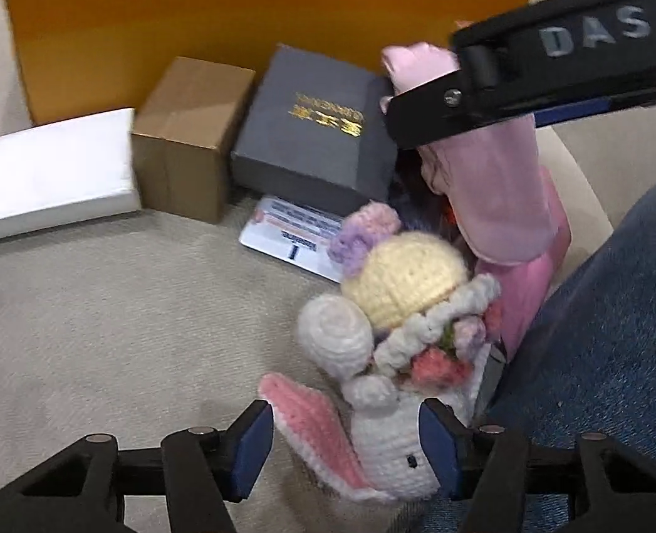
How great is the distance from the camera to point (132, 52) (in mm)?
193

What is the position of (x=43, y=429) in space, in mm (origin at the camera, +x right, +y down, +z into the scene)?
(-127, 69, 168)

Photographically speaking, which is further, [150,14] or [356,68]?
[356,68]

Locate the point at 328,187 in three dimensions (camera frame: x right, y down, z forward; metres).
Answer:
(0.000, -0.035, 0.204)

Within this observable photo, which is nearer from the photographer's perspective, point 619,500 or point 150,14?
point 619,500

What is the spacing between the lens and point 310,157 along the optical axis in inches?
7.93

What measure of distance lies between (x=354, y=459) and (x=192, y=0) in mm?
213

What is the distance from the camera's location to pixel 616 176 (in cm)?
34.8

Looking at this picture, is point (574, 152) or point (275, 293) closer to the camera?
point (275, 293)

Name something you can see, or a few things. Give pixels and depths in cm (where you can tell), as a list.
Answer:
- grey box [319,122]: 20.9 cm
- white box [14,181]: 19.1 cm
- brown carton [190,135]: 18.3 cm
- card [294,238]: 22.9 cm
- crocheted bunny doll [391,382]

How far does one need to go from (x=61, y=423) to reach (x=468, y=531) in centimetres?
18.1

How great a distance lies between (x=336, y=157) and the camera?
0.205m

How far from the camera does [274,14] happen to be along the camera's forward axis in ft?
0.674

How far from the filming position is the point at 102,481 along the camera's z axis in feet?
0.244

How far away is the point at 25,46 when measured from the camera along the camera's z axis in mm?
161

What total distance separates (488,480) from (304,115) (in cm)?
17.6

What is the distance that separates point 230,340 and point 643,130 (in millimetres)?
359

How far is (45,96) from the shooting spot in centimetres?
19.0
